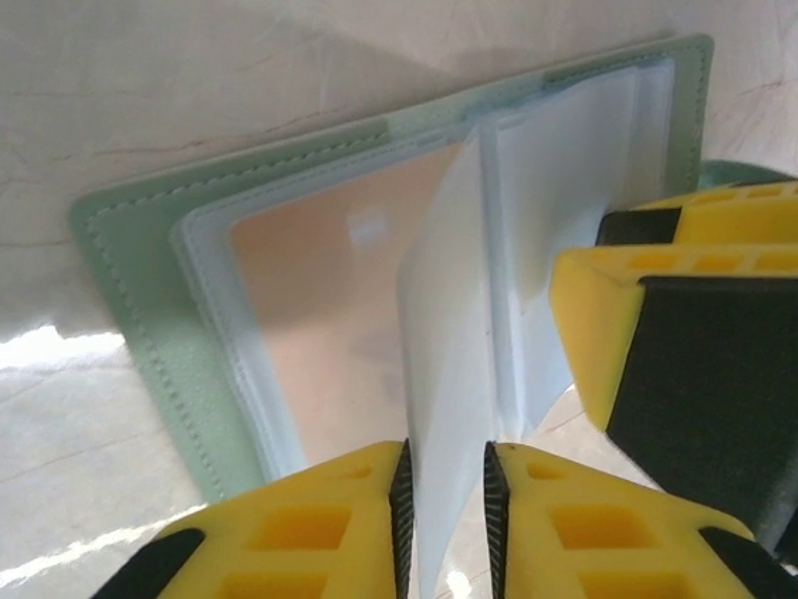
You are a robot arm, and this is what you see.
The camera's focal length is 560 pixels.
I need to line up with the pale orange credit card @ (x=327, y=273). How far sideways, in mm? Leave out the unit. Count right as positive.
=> -25
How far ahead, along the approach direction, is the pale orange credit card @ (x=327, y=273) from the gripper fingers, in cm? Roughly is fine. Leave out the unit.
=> 3
